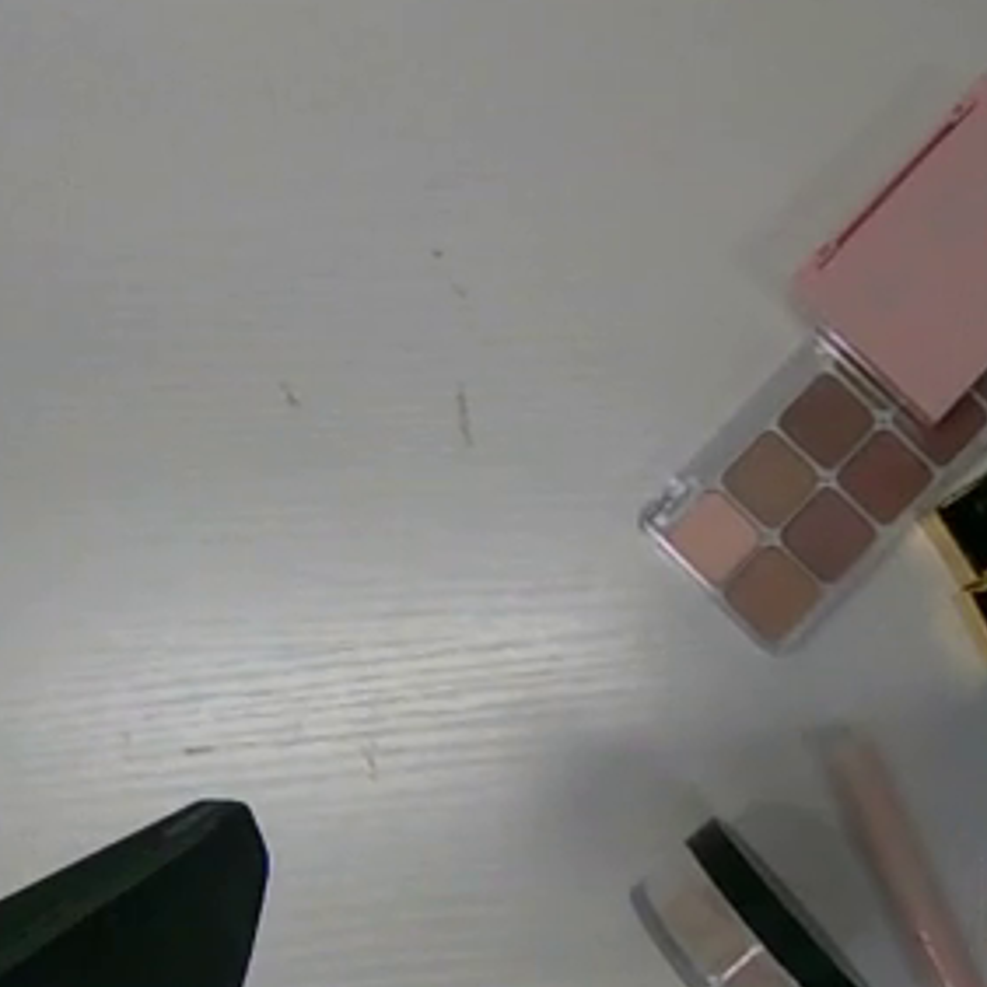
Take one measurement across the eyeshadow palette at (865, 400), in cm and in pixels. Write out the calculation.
Actual size ~ 5.1 cm
Endpoints: (808, 345), (949, 481)
Apparent size = sqrt((949 - 808)**2 + (481 - 345)**2) = 196 px
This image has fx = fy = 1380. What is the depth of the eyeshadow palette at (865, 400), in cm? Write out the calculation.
Distance = focal length * actual size / apparent size = 1380 * 5.1 / 196 = 35.9 cm
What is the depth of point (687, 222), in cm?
35.9
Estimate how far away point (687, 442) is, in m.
0.359
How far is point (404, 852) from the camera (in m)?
0.361
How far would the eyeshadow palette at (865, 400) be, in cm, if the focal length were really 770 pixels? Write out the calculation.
Distance = focal length * actual size / apparent size = 770 * 5.1 / 196 = 20.0 cm
